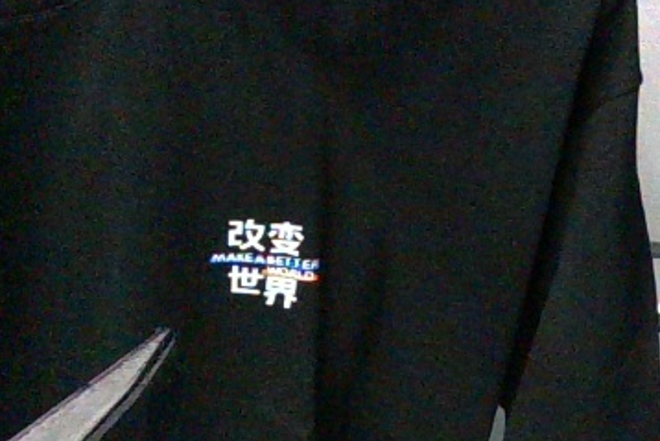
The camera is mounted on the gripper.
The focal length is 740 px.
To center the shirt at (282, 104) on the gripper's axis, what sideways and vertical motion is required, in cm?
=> 5.7 centimetres left, then 3.2 centimetres down
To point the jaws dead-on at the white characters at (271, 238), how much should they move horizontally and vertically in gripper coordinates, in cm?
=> 6.6 centimetres left, then 8.8 centimetres down
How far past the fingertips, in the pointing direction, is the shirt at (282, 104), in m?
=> 0.182 metres
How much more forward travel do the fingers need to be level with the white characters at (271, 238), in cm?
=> 17.7 centimetres
